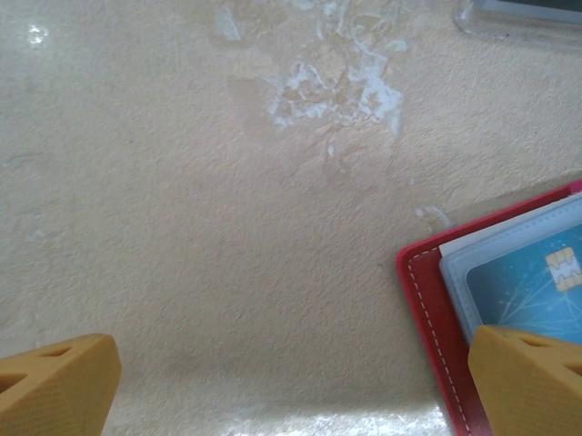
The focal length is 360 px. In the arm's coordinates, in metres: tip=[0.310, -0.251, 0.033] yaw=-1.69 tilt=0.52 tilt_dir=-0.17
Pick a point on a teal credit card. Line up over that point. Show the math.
Teal credit card: at (526, 290)
Going straight down, the gripper lands at: (288, 330)
Offset right in the picture ~ 0.066 m
Offset up in the picture ~ 0.014 m
Picture right, in the arm's axes = (cos(yaw), sin(yaw)) = (cos(-1.69), sin(-1.69)) = (-0.119, -0.993)
Picture up, in the arm's axes = (-sin(yaw), cos(yaw)) = (0.993, -0.119)
Move = offset right * picture right + offset up * picture up = 0.066 * (-0.119, -0.993) + 0.014 * (0.993, -0.119) = (0.006, -0.067) m
Target = tip + move = (0.310, -0.251) + (0.006, -0.067) = (0.316, -0.318) m
Distance to move = sqrt(0.006**2 + (-0.067)**2) = 0.067 m
Lined up already (within 0.02 m)? 0.067 >= 0.02, so no
